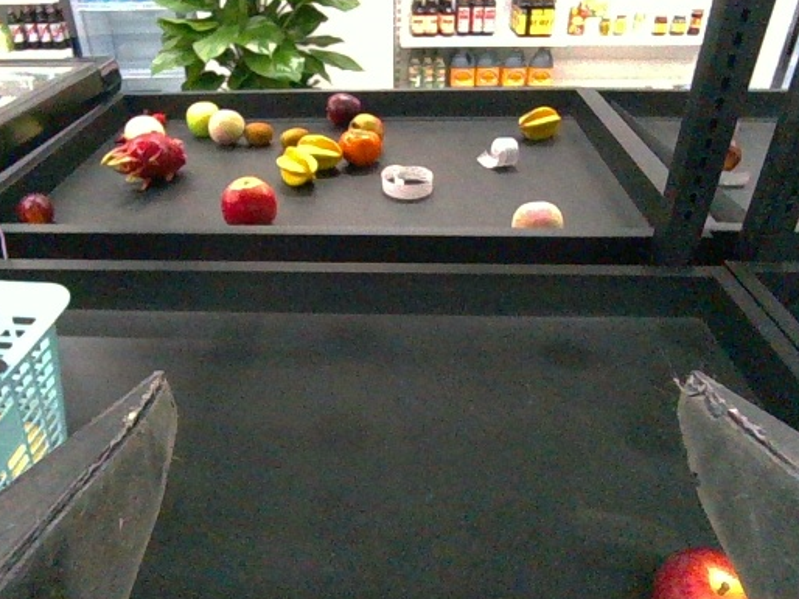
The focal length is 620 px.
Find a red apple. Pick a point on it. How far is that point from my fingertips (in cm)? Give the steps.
Where the fingertips would meet: pixel (411, 387), depth ≈ 10.0 cm
Red apple: pixel (249, 198), depth ≈ 102.3 cm
Forward = object depth - fingertip depth = 102.3 - 10.0 = 92.3 cm
Right of the fingertips ≈ -19.6 cm
Down from the fingertips ≈ -10.5 cm
Straight-line distance = sqrt(forward^2 + right^2 + down^2) = sqrt(92.3^2 + (-19.6)^2 + (-10.5)^2) = 94.9 cm
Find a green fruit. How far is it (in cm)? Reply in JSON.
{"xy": [198, 115], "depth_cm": 142.4}
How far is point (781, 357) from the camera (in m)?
0.658
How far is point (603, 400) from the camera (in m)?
0.697
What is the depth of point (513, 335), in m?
0.798
